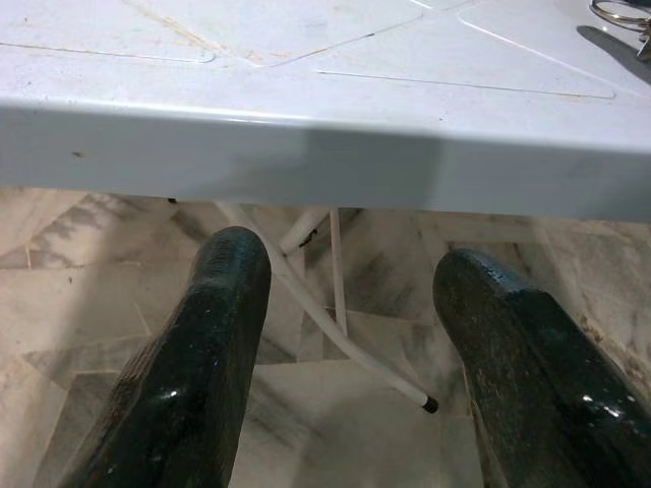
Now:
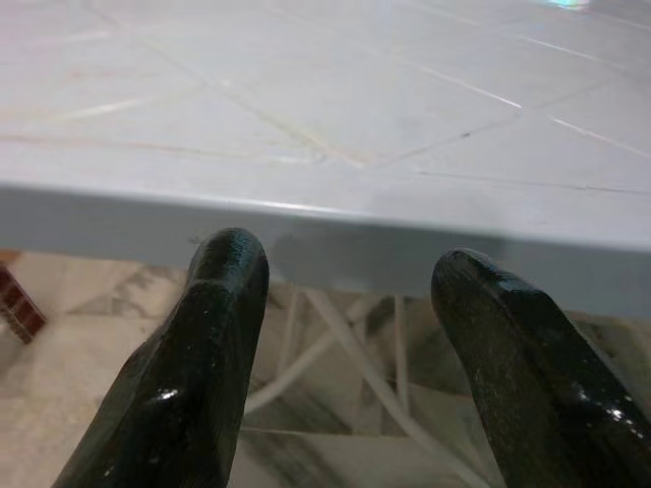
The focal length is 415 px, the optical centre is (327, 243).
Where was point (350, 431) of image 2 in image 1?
[294, 359]
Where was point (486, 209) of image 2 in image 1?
[384, 107]
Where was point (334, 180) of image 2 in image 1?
[224, 80]
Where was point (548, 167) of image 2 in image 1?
[450, 66]
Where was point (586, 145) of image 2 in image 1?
[489, 46]
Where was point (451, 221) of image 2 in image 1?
[346, 118]
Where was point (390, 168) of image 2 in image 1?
[286, 67]
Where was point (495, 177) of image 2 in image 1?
[396, 76]
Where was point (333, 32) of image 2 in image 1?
out of view
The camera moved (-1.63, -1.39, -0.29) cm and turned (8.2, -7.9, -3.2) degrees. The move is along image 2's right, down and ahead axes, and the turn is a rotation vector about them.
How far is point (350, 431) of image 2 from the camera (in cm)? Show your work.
Match in image 1: (294, 359)
Lens distortion: small
With the camera's turn undone = (294, 359) rotated by (-8.2, 7.9, 3.2) degrees = (343, 425)
Shift in x = 343 − 350 = -7 px, too small to triangulate
Estimated depth ≈ 83.6 cm
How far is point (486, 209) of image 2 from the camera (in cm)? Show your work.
Match in image 1: (384, 107)
Lens distortion: small
With the camera's turn undone = (384, 107) rotated by (-8.2, 7.9, 3.2) degrees = (447, 172)
Shift in x = 447 − 486 = -39 px
Pixels from centre = 447 − 327 = 120 px
Depth = (focal length × move right − pixels from centre × move ahead) ÷ shift = (415 × (-1.63) − 120 × (-0.29)) ÷ (-39) = (-676.45 − (-34.8)) ÷ (-39) = -641.65 ÷ (-39) = 16.5 cm
